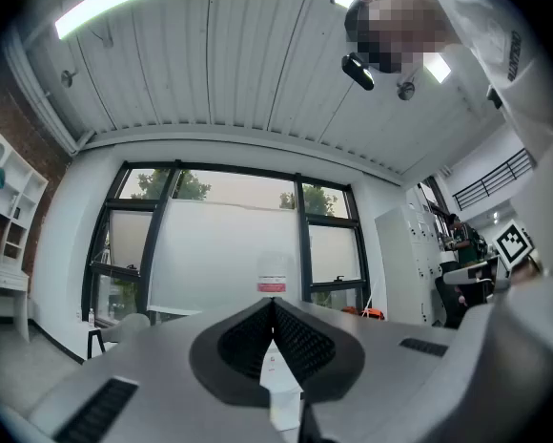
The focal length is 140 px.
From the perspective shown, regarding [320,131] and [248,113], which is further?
[320,131]

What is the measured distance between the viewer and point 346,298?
164.7cm

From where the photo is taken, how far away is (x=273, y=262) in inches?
34.82

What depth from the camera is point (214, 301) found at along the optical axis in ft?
4.06

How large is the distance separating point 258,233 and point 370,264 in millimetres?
1486

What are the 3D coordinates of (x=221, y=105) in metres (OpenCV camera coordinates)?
(-0.603, -1.324, 1.328)

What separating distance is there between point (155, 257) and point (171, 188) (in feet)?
2.78

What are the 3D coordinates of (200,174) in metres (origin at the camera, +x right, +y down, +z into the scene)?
(-1.019, -0.651, 1.767)

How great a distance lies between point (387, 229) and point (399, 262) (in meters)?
0.41

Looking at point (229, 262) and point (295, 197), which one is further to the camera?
point (295, 197)

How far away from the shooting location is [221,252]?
1.44 metres

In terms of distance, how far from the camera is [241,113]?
1.45m

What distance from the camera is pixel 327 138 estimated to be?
1.79 metres

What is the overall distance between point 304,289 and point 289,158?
1.62 metres

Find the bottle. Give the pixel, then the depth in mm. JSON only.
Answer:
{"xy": [272, 288], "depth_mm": 829}

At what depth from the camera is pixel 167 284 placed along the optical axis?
1165mm

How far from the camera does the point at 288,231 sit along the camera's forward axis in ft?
5.63
